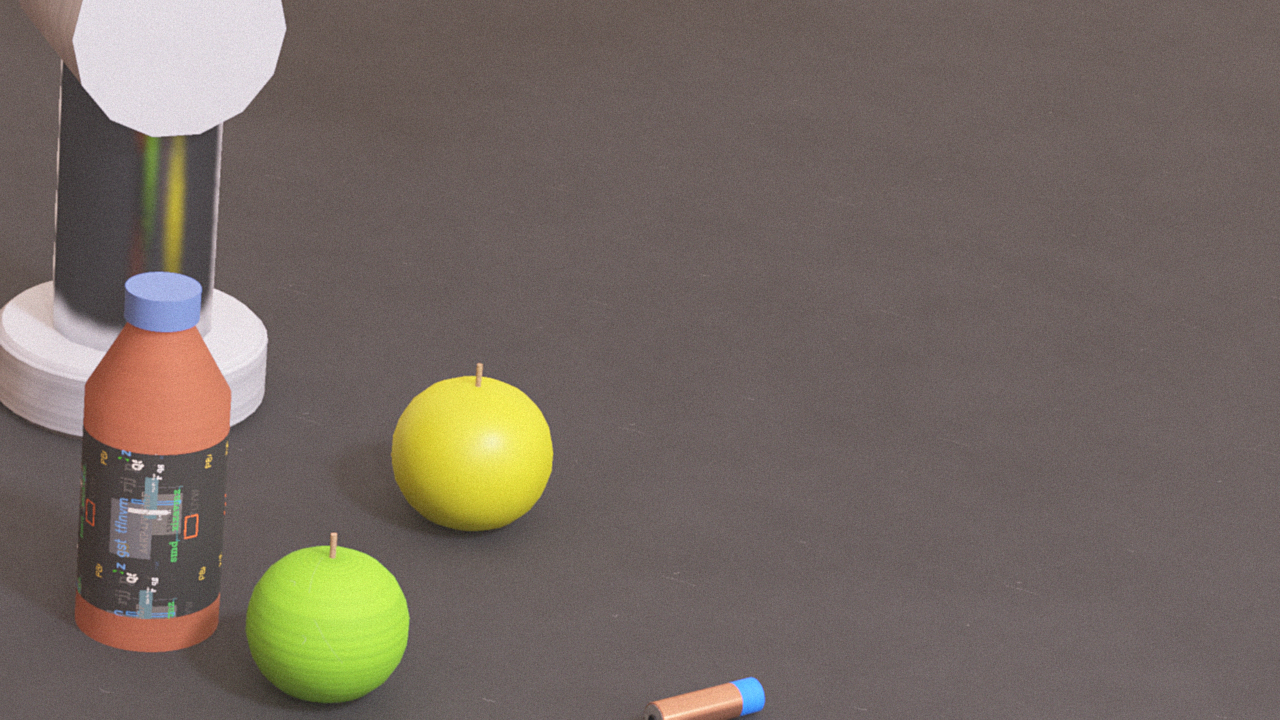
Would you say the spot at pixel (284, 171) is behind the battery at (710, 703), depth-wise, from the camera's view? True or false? true
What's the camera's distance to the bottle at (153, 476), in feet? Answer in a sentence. The distance from the camera to the bottle at (153, 476) is 5.1 feet.
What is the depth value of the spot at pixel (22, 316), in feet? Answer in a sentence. The depth of the spot at pixel (22, 316) is 5.9 feet.
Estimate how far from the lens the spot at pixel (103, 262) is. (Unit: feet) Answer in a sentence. In camera coordinates, the spot at pixel (103, 262) has a depth of 5.8 feet.
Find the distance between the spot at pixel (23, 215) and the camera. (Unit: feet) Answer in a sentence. The depth of the spot at pixel (23, 215) is 6.6 feet.
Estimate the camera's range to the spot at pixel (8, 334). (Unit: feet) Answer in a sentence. The depth of the spot at pixel (8, 334) is 5.9 feet.
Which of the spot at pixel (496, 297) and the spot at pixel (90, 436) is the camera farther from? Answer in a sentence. Of the spot at pixel (496, 297) and the spot at pixel (90, 436), the one with the larger depth is the spot at pixel (496, 297).
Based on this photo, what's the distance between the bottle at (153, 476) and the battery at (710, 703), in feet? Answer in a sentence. The 3D distance between the bottle at (153, 476) and the battery at (710, 703) comes to 0.8 feet.
